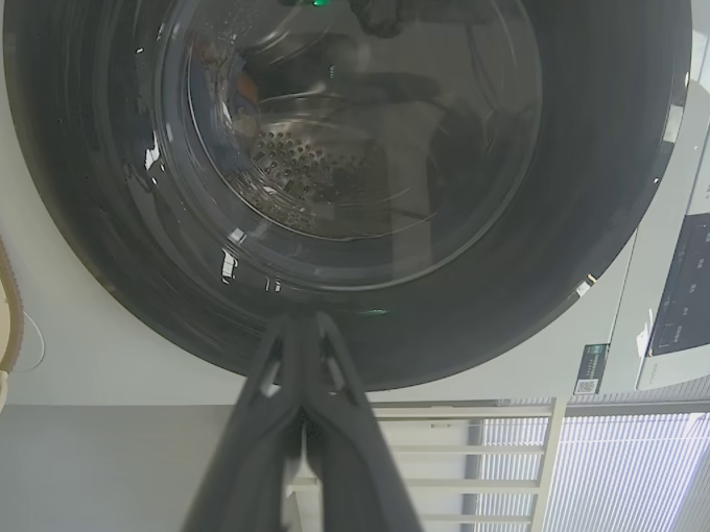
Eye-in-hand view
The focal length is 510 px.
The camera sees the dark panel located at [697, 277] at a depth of 18.9 in.
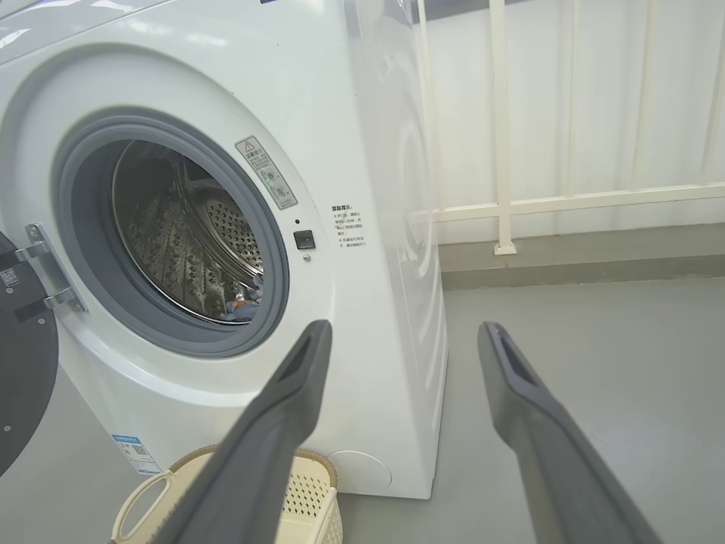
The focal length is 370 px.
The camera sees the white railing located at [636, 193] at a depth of 44.4 in.
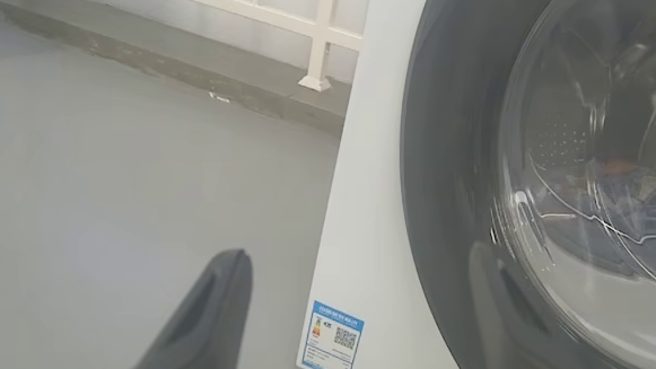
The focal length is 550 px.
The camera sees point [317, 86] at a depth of 59.3 in.
